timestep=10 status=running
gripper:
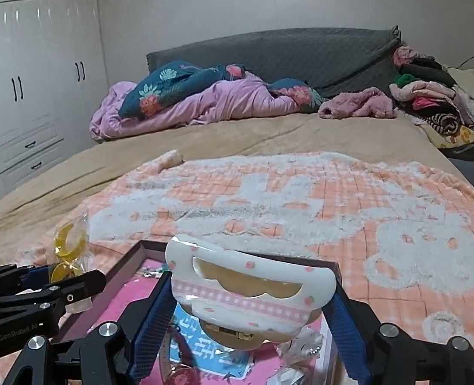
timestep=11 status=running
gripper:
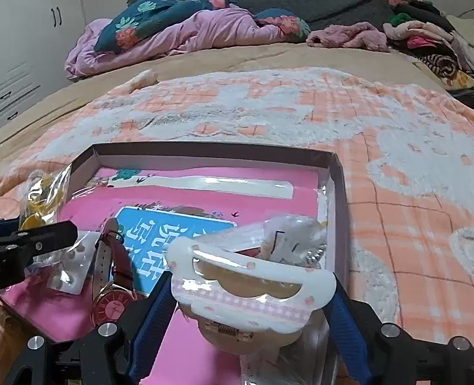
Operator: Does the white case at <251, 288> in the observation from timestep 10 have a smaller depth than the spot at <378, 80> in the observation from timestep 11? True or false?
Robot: True.
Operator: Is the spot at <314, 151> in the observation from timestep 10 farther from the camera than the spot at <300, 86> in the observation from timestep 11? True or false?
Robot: True.
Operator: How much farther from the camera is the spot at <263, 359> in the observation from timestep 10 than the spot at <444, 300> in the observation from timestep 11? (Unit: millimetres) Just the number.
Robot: 100
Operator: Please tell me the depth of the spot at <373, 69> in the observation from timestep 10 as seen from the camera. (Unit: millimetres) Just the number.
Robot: 1606
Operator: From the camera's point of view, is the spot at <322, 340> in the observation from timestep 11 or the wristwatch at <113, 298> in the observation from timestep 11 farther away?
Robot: wristwatch at <113, 298> in the observation from timestep 11
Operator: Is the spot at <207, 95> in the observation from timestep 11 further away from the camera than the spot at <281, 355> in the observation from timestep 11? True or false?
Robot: True.
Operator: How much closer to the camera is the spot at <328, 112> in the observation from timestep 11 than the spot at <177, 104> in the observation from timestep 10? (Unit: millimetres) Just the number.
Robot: 1087
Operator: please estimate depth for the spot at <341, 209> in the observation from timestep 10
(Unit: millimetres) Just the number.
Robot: 485
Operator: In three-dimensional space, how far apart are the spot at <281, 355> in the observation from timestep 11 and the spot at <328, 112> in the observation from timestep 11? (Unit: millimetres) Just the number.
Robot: 399
